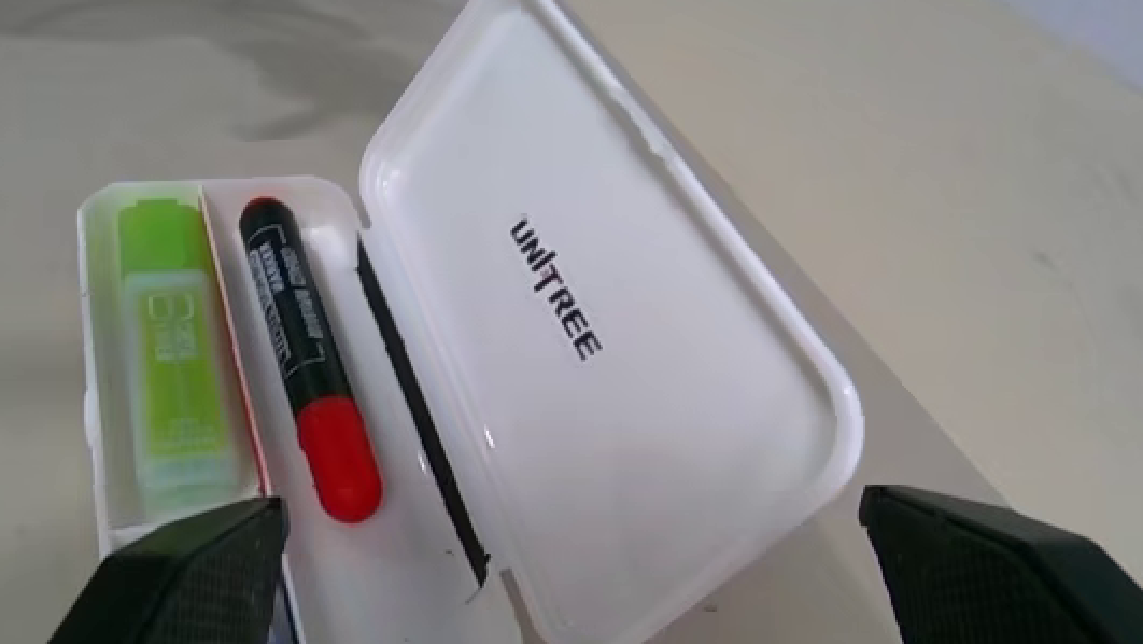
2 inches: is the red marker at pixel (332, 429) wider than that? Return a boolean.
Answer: false
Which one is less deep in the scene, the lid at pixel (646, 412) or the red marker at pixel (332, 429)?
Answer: The lid.
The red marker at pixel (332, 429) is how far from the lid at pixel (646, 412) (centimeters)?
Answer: Best guess: 8.6 centimeters.
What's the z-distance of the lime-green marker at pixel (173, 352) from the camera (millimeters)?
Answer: The camera is 236 millimeters from the lime-green marker at pixel (173, 352).
